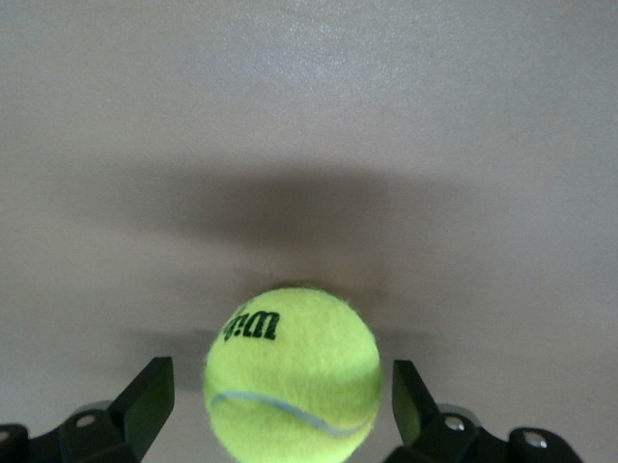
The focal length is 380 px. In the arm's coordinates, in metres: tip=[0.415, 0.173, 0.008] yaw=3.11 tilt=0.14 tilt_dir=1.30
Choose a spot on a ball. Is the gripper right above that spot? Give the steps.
Ball: pixel (292, 371)
Spot straight below the gripper: (286, 368)
Error right in the picture ~ 0.006 m
Error up in the picture ~ 0.027 m
Picture right, in the arm's axes = (cos(yaw), sin(yaw)) = (cos(3.11), sin(3.11)) = (-1.000, 0.032)
Picture up, in the arm's axes = (-sin(yaw), cos(yaw)) = (-0.032, -1.000)
Move = error right * picture right + error up * picture up = 0.006 * (-1.000, 0.032) + 0.027 * (-0.032, -1.000) = (-0.007, -0.027) m
New position = tip + move = (0.415, 0.173) + (-0.007, -0.027) = (0.408, 0.146) m
Distance to move = sqrt((-0.007)**2 + (-0.027)**2) = 0.028 m
Lined up (within 0.02 m)? 0.028 >= 0.02, so no
